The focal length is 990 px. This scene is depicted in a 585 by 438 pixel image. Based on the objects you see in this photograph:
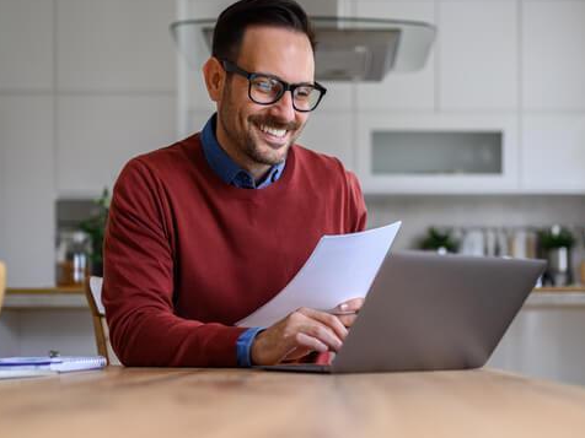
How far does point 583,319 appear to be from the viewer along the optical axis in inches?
192

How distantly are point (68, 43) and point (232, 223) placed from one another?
407 centimetres

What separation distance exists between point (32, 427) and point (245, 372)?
668 mm

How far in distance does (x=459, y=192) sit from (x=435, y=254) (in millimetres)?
4656

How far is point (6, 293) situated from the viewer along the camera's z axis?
3.93 meters

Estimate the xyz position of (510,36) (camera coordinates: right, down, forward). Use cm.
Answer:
(126, -106, 568)

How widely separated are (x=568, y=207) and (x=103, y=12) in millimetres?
2961

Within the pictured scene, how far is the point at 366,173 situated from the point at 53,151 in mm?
1752

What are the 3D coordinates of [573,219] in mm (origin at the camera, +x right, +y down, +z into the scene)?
(1713, 0, 5979)

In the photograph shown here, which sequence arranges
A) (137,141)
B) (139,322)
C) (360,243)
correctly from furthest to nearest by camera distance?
(137,141) > (139,322) > (360,243)

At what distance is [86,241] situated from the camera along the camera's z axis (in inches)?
209

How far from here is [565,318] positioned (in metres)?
4.81

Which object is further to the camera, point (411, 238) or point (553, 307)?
point (411, 238)

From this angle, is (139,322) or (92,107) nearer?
(139,322)

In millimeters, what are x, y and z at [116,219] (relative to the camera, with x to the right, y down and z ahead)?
(-306, 0, 1739)

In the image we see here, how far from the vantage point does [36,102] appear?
558 centimetres

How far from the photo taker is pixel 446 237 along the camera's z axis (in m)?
5.82

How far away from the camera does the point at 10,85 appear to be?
5590 mm

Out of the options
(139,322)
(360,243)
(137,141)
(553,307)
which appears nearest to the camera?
(360,243)

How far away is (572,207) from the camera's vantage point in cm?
598

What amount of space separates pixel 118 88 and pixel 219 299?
3964mm

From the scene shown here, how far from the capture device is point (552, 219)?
598 cm

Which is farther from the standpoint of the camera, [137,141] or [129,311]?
[137,141]
